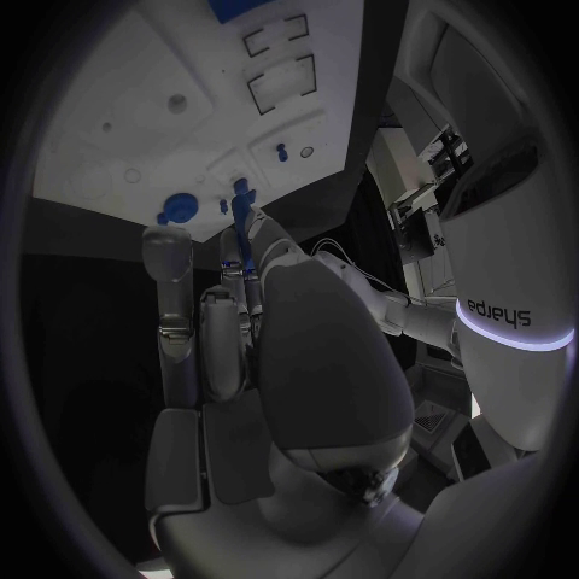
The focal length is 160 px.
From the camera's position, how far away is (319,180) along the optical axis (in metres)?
0.332

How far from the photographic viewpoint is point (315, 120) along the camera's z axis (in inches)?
6.85

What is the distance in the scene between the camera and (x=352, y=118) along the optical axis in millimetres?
189

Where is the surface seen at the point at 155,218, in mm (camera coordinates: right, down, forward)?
(-229, -99, 223)

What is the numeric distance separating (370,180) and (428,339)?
4.313 ft

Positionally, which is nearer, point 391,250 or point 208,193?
point 208,193

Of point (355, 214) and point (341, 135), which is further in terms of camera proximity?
point (355, 214)

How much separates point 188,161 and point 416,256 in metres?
1.767

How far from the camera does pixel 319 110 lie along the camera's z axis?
0.165 metres

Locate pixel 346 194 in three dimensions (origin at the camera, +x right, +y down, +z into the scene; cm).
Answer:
(18.8, -22.9, 44.4)

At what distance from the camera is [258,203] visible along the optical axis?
32.8cm

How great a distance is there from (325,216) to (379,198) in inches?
43.31

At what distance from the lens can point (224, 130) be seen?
0.507ft

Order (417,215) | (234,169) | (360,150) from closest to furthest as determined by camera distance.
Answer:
(234,169)
(360,150)
(417,215)

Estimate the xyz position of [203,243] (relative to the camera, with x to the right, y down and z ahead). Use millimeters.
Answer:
(-222, -99, 402)

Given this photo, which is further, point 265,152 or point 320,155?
point 320,155

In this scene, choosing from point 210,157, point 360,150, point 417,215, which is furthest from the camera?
point 417,215

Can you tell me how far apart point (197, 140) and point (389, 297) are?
22.66 inches

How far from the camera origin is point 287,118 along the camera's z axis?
0.167 m

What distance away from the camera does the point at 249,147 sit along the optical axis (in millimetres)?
192

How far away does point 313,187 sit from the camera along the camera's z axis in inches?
13.84

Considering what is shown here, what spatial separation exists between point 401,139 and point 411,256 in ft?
3.098

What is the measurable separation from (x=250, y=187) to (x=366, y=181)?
4.656ft
